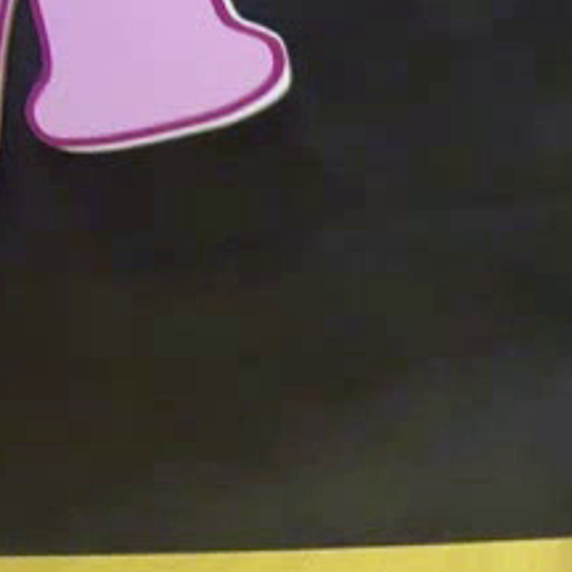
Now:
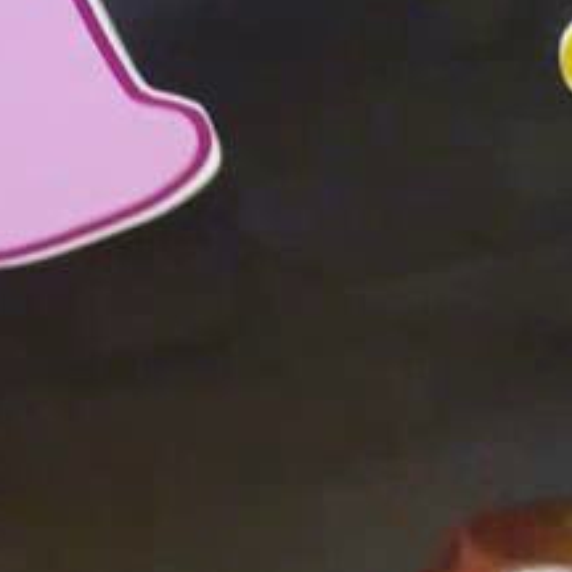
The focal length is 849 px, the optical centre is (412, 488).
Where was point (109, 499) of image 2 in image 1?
[133, 385]
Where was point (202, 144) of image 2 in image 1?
[276, 69]
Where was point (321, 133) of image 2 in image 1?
[381, 77]
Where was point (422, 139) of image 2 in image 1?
[467, 93]
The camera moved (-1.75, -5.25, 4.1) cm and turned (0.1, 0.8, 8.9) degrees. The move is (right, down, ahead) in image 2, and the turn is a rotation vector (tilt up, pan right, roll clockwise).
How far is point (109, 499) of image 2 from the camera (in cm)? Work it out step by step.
In image 1: (133, 385)
Lens distortion: too large to triangulate
Depth by eye ≈ 48.6 cm
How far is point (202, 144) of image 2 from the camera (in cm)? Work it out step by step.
In image 1: (276, 69)
Lens distortion: too large to triangulate
Depth by eye ≈ 34.3 cm
